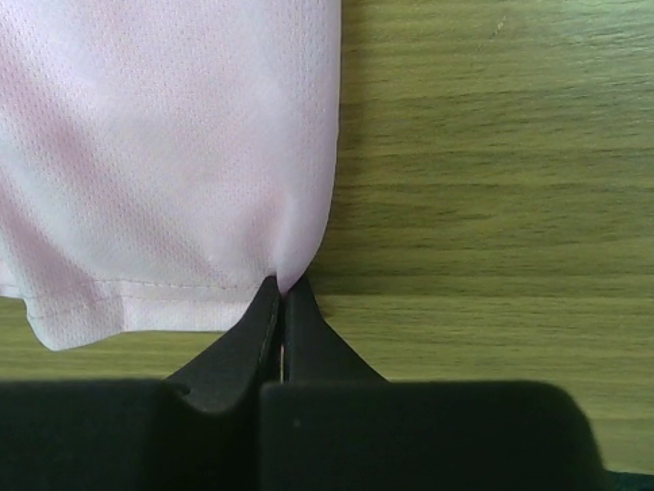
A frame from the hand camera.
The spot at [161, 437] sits 1.5 in from the camera.
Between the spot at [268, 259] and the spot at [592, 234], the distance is 3.1 in.
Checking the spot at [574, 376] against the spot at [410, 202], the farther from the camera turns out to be the spot at [574, 376].
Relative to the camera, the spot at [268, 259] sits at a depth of 5.5 in.
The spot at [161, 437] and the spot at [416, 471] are 0.7 in apart.
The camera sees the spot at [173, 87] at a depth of 4.4 in.
